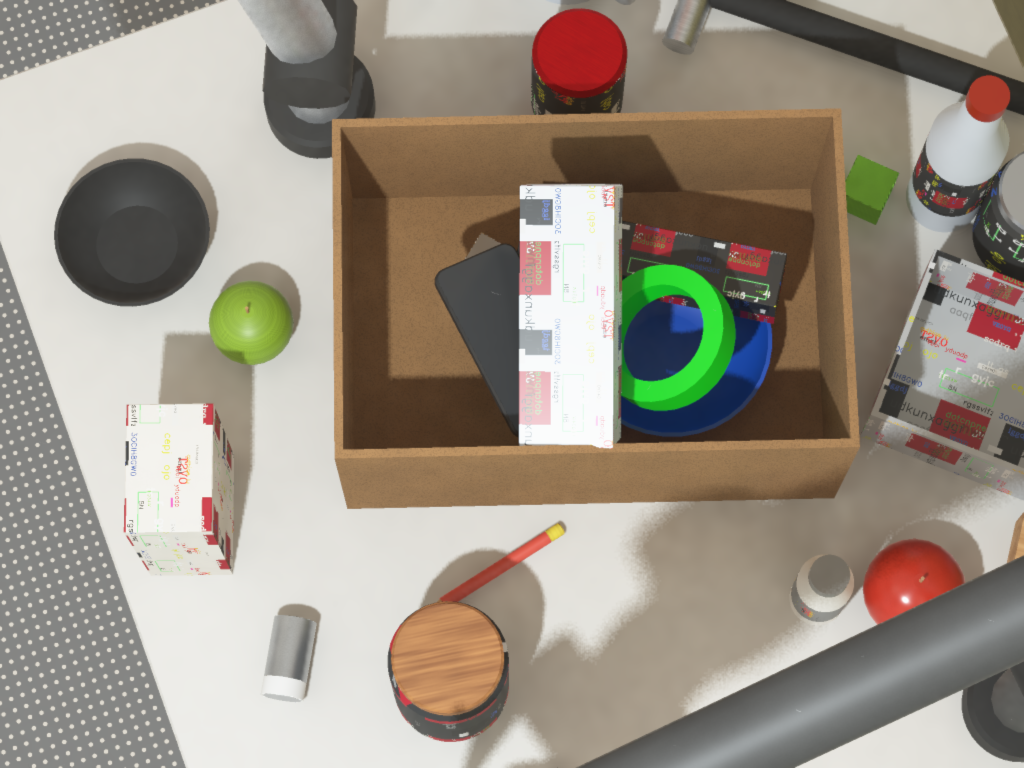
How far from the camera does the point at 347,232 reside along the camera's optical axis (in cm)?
220.6

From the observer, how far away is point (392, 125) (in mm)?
2138

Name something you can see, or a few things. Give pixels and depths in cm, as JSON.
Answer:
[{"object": "can", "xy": [578, 64], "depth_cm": 221.5}, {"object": "box", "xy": [179, 489], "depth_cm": 207.3}]

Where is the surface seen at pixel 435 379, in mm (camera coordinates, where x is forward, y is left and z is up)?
(2261, 60, 4)

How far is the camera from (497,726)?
219.4 cm

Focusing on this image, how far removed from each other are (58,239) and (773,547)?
0.610 meters

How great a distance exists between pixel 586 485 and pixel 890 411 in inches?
10.20

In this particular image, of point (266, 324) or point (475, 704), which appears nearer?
point (475, 704)

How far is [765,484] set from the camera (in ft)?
7.175

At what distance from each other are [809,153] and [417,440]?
378 millimetres

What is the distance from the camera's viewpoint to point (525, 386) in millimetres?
2078

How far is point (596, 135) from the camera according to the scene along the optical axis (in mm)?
2168

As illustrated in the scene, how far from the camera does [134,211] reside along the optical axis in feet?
7.531

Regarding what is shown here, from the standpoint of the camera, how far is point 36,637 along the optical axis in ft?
10.121

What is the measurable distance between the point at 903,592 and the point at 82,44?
146.2cm

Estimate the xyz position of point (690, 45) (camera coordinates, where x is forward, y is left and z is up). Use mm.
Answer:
(2313, -144, 273)

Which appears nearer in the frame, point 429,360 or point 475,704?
point 475,704
